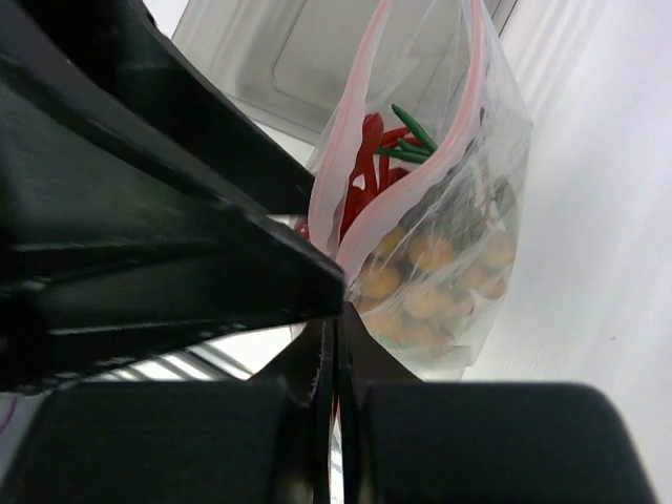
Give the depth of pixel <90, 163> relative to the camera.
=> 7.3cm
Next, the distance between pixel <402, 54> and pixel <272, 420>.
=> 49.5cm
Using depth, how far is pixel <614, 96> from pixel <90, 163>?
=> 48.8cm
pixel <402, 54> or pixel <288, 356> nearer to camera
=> pixel <288, 356>
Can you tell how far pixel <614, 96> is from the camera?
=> 41.0cm
